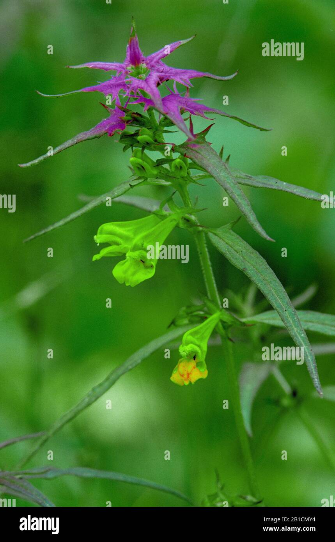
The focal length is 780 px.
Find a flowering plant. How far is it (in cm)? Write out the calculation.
Pixel: (183, 213)
Edges: (134, 25), (261, 503)
Span in pixels = sqrt((261 - 134)^2 + (503 - 25)^2) = 495 px
True span ≈ 11.7 cm
Depth = focal length * true span / span in pixels = 780 * 11.7 / 495 = 18.4 cm
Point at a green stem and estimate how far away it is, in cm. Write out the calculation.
Pixel: (226, 350)
Edges: (183, 185), (259, 497)
Span in pixels = sqrt((259 - 183)^2 + (497 - 185)^2) = 321 px
True span ≈ 8.4 cm
Depth = focal length * true span / span in pixels = 780 * 8.4 / 321 = 20.4 cm
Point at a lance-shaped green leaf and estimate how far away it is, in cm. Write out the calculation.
Pixel: (95, 475)
Edges: (11, 473), (188, 497)
Span in pixels = sqrt((188 - 11)^2 + (497 - 473)^2) = 179 px
True span ≈ 4.7 cm
Depth = focal length * true span / span in pixels = 780 * 4.7 / 179 = 20.5 cm
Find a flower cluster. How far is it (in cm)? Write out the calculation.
Pixel: (142, 91)
Edges: (21, 165), (236, 72)
Span in pixels = sqrt((236 - 21)^2 + (165 - 72)^2) = 234 px
True span ≈ 5.3 cm
Depth = focal length * true span / span in pixels = 780 * 5.3 / 234 = 17.7 cm
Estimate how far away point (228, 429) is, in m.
0.300
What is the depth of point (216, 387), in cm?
30.4
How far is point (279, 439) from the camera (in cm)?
30.0
